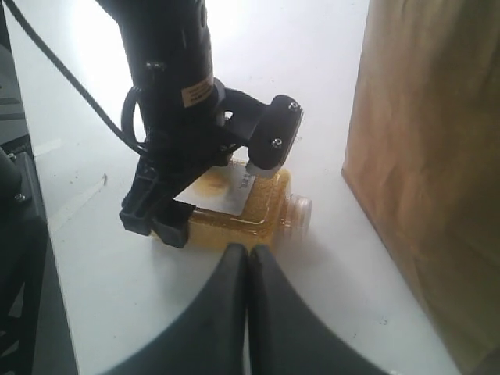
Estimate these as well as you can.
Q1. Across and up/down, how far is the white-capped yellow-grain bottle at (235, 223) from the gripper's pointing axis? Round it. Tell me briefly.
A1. Go 1 centimeter left and 8 centimeters down.

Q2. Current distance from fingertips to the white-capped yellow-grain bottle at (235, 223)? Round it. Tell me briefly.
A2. Around 19 centimeters to the white-capped yellow-grain bottle at (235, 223).

